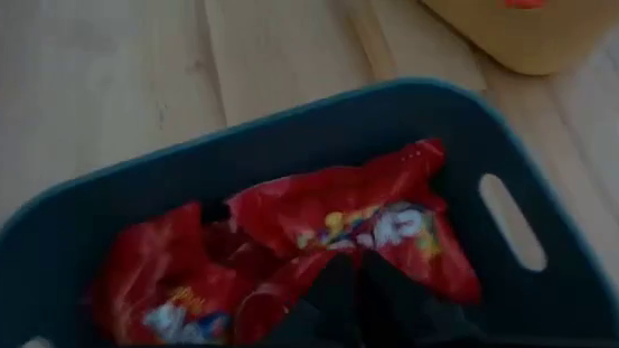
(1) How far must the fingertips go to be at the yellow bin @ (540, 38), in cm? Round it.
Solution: approx 14 cm
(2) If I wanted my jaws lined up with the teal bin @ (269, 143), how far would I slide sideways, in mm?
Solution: Approximately 24 mm left.
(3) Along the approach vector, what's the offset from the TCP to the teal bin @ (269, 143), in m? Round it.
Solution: It's 0.02 m.
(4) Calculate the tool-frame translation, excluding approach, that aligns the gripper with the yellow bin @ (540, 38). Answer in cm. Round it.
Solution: It's 9 cm right and 7 cm up in the gripper's frame.
